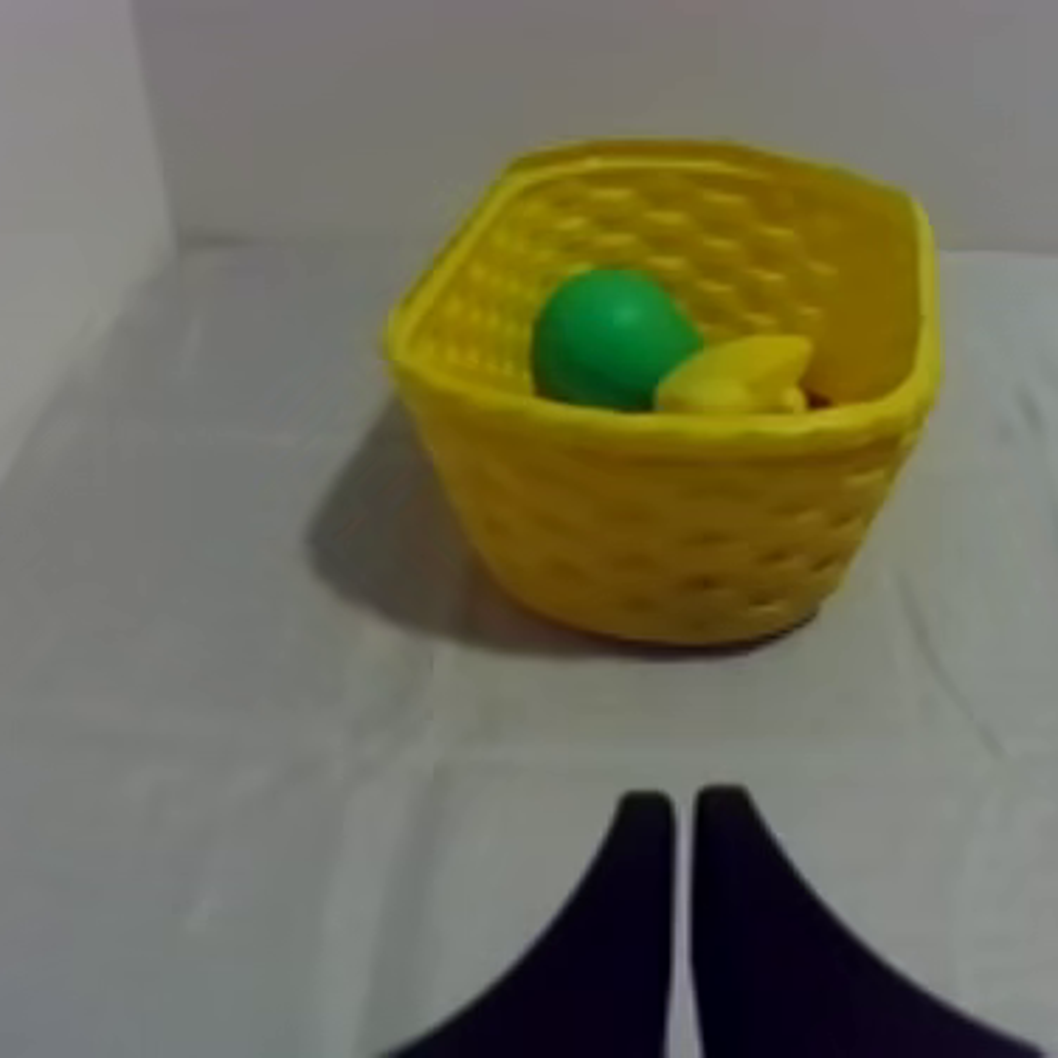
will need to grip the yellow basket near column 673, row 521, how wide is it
17.1 centimeters.

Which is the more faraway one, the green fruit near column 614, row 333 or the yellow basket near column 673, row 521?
The green fruit.

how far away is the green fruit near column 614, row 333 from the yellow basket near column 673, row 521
12.0 centimeters.

